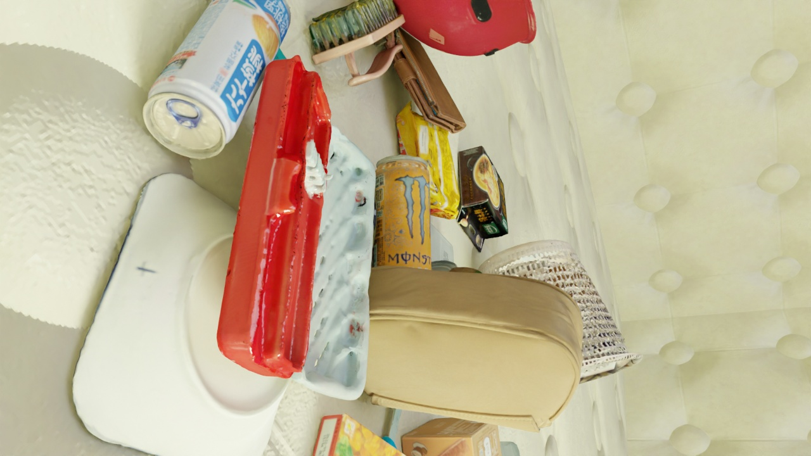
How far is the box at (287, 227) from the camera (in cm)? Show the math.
Edges: (298, 56), (274, 377)
Real size ≈ 22.0 cm
Apparent size = √((298 - 274)² + (377 - 56)²) = 322 px
Focal length ≈ 580 px
Distance from the camera = focal length × real size / apparent size = 580 × 22.0 / 322 = 39.6 cm
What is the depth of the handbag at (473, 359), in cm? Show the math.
Edges: (367, 355), (582, 353)
Real size ≈ 18.4 cm
Apparent size = √((582 - 367)² + (355 - 353)²) = 215 px
Distance from the camera = focal length × real size / apparent size = 580 × 18.4 / 215 = 49.6 cm
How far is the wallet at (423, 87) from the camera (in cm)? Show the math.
Edges: (393, 31), (451, 132)
Real size ≈ 14.1 cm
Apparent size = √((451 - 393)² + (132 - 31)²) = 116 px
Distance from the camera = focal length × real size / apparent size = 580 × 14.1 / 116 = 70.5 cm
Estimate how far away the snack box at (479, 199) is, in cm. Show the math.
Edges: (471, 148), (481, 251)
Real size ≈ 16.2 cm
Apparent size = √((481 - 471)² + (251 - 148)²) = 103 px
Distance from the camera = focal length × real size / apparent size = 580 × 16.2 / 103 = 91.2 cm
